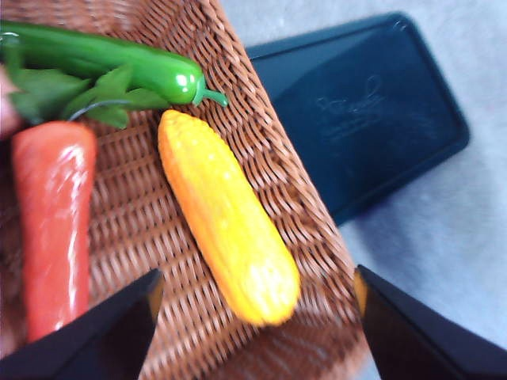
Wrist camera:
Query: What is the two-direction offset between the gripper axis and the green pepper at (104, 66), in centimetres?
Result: You'd move 8.9 cm left and 6.5 cm up.
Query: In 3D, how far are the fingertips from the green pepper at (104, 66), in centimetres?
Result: Roughly 15.8 cm.
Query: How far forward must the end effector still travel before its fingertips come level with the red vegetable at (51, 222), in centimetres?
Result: Looks like 5.5 cm.
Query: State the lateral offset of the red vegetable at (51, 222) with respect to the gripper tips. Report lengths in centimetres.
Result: Around 10.3 cm left.
